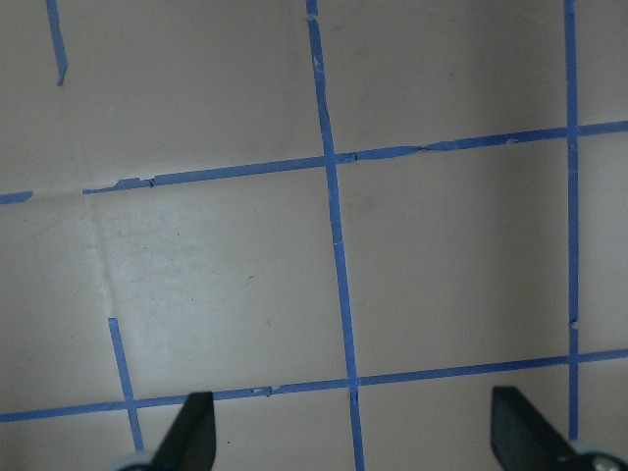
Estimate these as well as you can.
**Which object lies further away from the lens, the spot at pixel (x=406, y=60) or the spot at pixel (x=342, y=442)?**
spot at pixel (x=342, y=442)

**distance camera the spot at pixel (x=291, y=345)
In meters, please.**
0.491

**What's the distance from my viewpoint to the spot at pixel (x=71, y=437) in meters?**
0.514

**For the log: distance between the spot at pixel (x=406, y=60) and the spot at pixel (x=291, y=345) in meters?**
0.312

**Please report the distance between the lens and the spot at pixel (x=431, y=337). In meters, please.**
0.488

